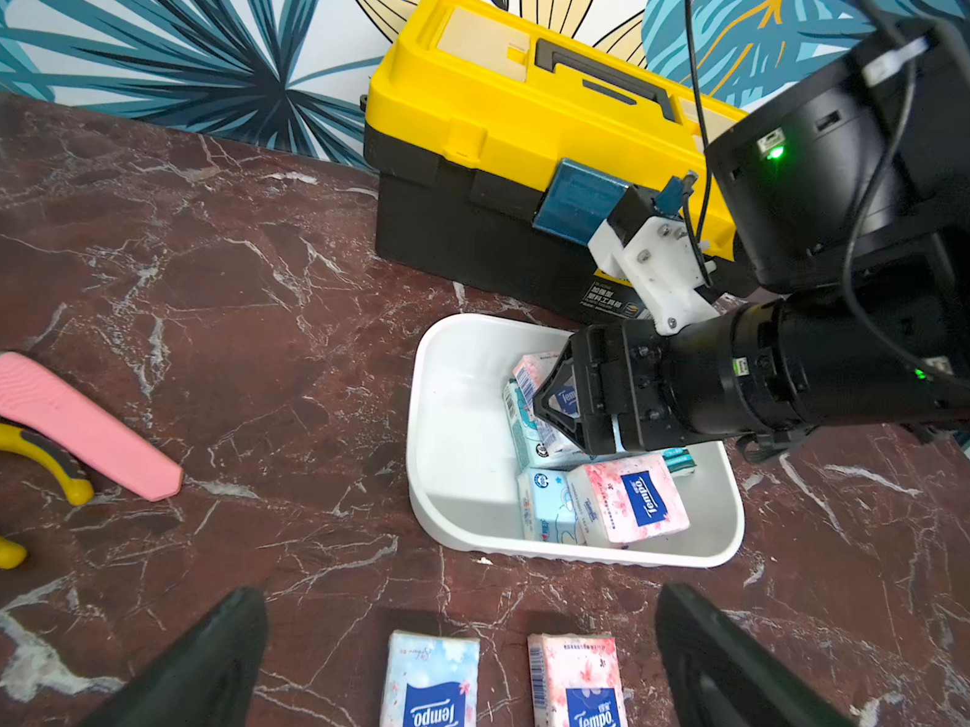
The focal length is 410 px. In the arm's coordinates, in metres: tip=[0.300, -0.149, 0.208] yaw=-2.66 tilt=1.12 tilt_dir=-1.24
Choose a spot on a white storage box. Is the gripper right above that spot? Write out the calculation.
White storage box: pixel (463, 468)
Going straight down, the gripper lands at: (361, 654)
Gap right in the picture ≈ 0.062 m
Gap up in the picture ≈ 0.116 m
Picture right, in the arm's axes = (cos(yaw), sin(yaw)) = (cos(-2.66), sin(-2.66)) = (-0.886, -0.463)
Picture up, in the arm's axes = (-sin(yaw), cos(yaw)) = (0.463, -0.886)
Move = gap right · picture right + gap up · picture up = 0.062 · (-0.886, -0.463) + 0.116 · (0.463, -0.886) = (-0.001, -0.131) m
Goal = tip + move = (0.300, -0.149) + (-0.001, -0.131) = (0.299, -0.280) m
Distance to move = √((-0.001)² + (-0.131)²) = 0.131 m
Lined up (within 0.02 m)? 0.131 ≥ 0.02, so no
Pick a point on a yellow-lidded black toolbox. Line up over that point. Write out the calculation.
Yellow-lidded black toolbox: pixel (504, 111)
Going straight down, the gripper lands at: (361, 654)
Gap right in the picture ≈ 0.040 m
Gap up in the picture ≈ 0.296 m
Picture right, in the arm's axes = (cos(yaw), sin(yaw)) = (cos(-2.66), sin(-2.66)) = (-0.886, -0.463)
Picture up, in the arm's axes = (-sin(yaw), cos(yaw)) = (0.463, -0.886)
Move = gap right · picture right + gap up · picture up = 0.040 · (-0.886, -0.463) + 0.296 · (0.463, -0.886) = (0.102, -0.281) m
Goal = tip + move = (0.300, -0.149) + (0.102, -0.281) = (0.402, -0.430) m
Distance to move = √(0.102² + (-0.281)²) = 0.299 m
Lined up before moving (within 0.02 m)? 0.299 ≥ 0.02, so no
